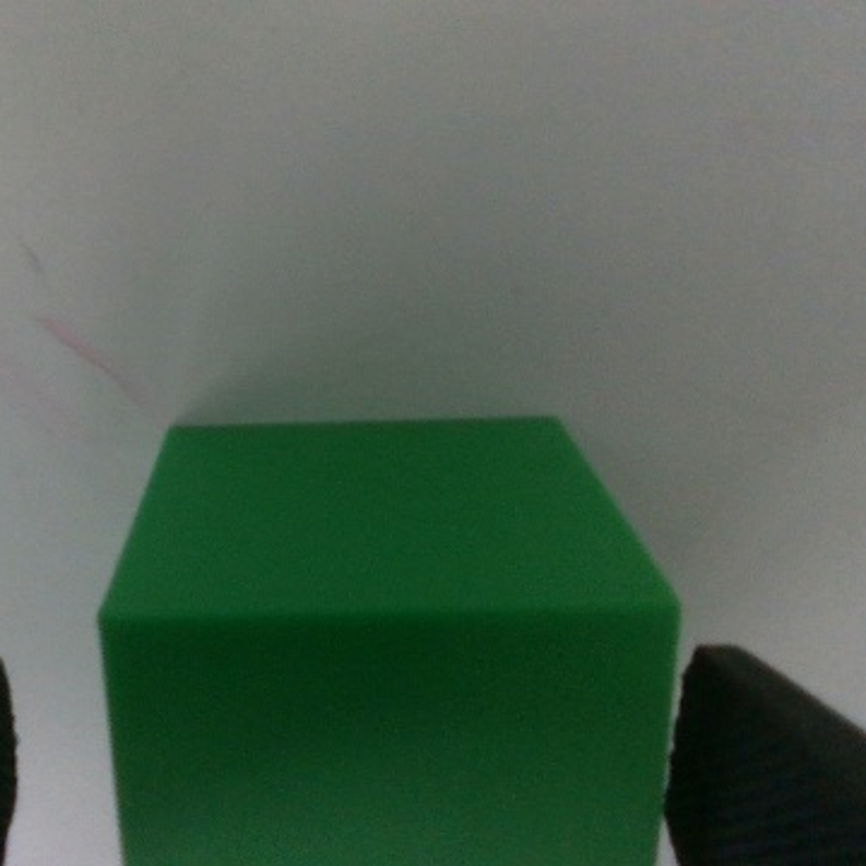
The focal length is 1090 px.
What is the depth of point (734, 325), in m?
0.145
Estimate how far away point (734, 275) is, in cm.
14.3
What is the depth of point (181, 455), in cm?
14.1
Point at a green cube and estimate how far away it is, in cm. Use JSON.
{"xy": [390, 609], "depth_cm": 10.1}
